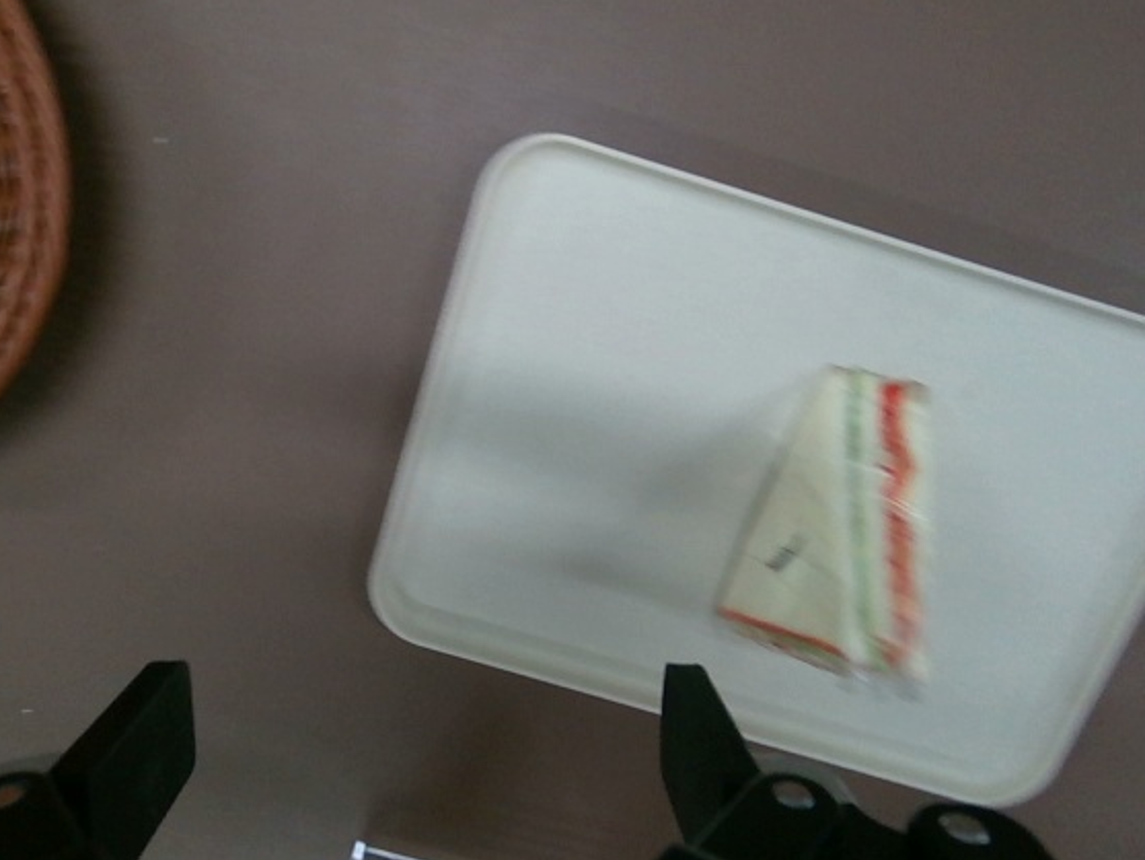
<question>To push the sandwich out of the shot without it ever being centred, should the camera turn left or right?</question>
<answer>Left.</answer>
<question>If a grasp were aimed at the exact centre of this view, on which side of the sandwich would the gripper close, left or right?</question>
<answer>Left.</answer>
